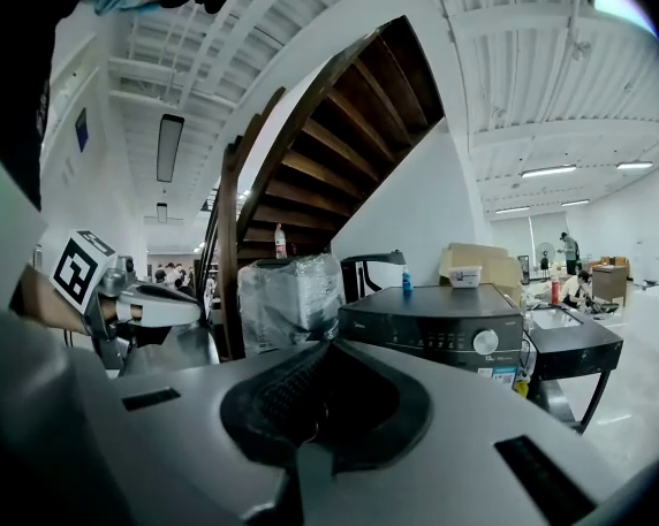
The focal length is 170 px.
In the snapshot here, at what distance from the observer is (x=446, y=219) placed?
5.002 ft

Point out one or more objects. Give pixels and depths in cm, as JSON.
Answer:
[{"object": "machine", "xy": [438, 321], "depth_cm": 41.8}]

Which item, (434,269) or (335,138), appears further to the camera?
(434,269)

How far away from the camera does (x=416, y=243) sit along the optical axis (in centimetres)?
170.9

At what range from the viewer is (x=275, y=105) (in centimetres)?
99.5

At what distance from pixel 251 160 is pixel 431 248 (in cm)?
196.4

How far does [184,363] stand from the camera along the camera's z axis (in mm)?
1474

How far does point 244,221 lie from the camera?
139.3 cm

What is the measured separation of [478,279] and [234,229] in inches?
71.61

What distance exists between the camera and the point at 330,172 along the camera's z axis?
4.963ft

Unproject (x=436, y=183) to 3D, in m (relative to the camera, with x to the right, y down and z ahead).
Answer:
(1.118, -0.823, 1.543)

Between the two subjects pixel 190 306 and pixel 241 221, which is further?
pixel 241 221

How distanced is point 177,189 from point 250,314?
2.904 metres

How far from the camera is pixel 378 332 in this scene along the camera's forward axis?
53.8 centimetres

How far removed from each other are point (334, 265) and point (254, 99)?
145.5 cm

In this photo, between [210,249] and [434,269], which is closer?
[434,269]

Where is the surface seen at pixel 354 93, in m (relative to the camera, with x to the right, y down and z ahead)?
(0.181, -1.242, 0.949)

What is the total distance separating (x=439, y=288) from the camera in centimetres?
80.4
